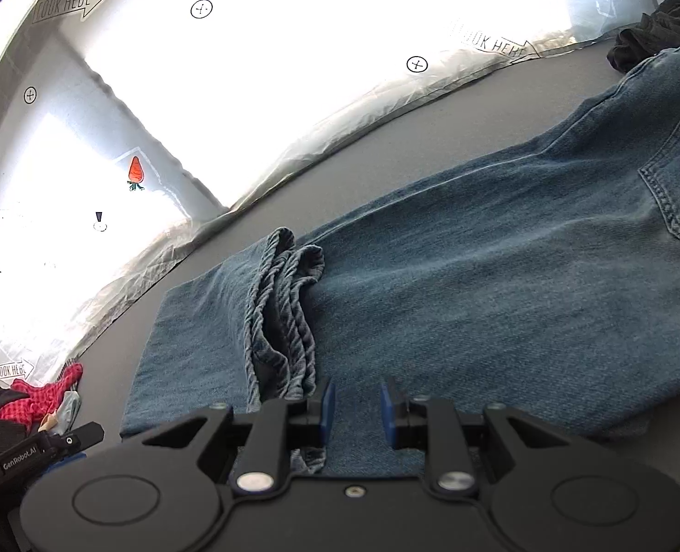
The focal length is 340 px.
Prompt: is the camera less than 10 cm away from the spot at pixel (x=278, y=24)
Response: No.

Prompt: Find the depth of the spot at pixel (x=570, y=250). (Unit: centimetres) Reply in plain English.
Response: The camera is 16.3 cm from the spot at pixel (x=570, y=250).

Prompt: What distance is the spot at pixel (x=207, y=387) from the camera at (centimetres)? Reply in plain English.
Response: The depth is 22.6 cm.

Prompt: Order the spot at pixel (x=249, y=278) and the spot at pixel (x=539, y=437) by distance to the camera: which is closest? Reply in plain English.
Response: The spot at pixel (x=539, y=437) is closer.

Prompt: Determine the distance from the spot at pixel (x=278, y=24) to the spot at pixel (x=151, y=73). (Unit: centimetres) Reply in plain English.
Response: ~17.1 cm

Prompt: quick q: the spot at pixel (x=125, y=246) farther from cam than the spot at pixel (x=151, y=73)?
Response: Yes.

